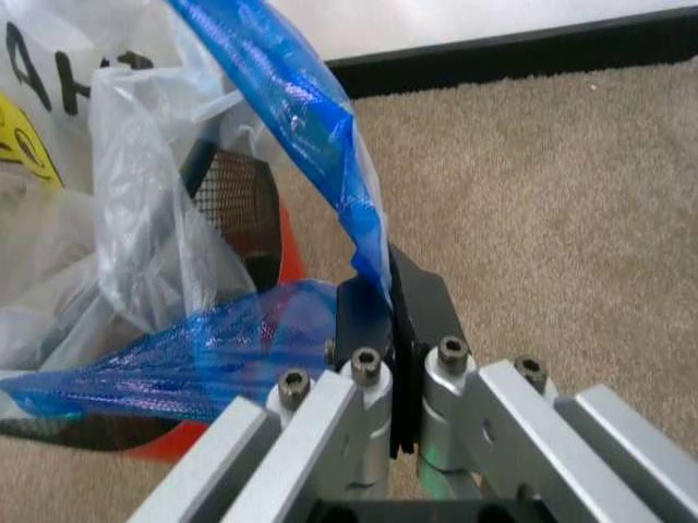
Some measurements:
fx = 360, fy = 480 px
Looking at this photo, what's the depth of pixel <472, 337>? Answer: Approximately 35.8 centimetres.
is pixel <556, 196> closer than 20 centimetres to the camera
Yes or no? Answer: No.
How far is pixel <610, 130> from where the picture was taken? Answer: Approximately 41.9 centimetres.
depth from camera for pixel <612, 119> Answer: Approximately 42.4 centimetres.
Need depth of pixel <526, 61> from the camera. Answer: Approximately 45.6 centimetres.
